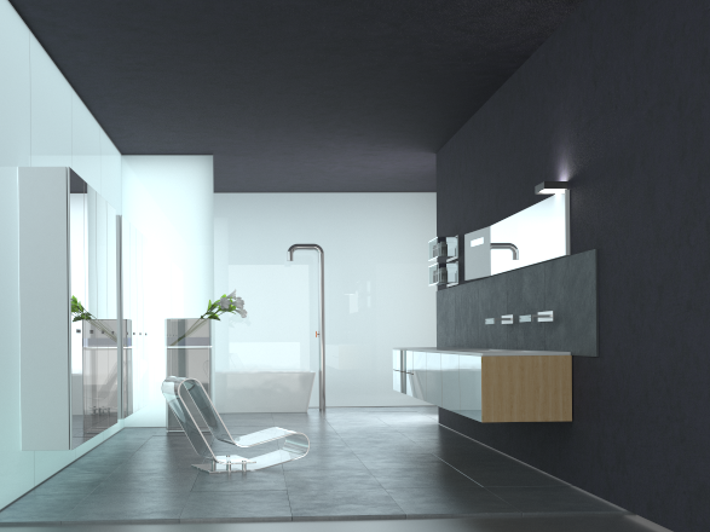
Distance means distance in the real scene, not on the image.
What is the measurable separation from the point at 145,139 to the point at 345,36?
17.1 feet

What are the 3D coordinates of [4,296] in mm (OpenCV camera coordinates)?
(-2568, 225, 7763)

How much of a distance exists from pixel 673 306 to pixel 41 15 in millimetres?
5304

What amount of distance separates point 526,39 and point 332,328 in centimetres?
994

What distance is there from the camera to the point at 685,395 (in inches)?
252

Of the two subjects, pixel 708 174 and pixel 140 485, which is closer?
pixel 708 174

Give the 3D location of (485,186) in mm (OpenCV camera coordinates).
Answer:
(1436, -865, 11985)

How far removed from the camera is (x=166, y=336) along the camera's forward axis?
13.9 meters

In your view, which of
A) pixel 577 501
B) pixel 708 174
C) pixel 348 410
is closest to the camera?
pixel 708 174

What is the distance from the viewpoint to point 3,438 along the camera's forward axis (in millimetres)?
7613

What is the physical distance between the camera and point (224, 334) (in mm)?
18604

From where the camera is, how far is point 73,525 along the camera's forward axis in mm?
6982

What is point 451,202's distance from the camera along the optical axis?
46.0ft

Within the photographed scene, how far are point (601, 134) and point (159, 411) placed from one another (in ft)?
28.1

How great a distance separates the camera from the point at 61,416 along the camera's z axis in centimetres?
822

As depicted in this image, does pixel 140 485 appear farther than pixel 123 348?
No

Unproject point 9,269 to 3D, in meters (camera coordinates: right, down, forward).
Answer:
(-2.59, 0.02, 7.94)

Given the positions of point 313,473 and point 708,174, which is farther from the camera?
point 313,473

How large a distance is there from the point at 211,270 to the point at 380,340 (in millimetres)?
4856

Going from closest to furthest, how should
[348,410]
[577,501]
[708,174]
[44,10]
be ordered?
[708,174], [577,501], [44,10], [348,410]

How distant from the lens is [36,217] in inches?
327

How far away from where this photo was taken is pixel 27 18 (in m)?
8.63

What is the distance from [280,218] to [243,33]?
975 cm
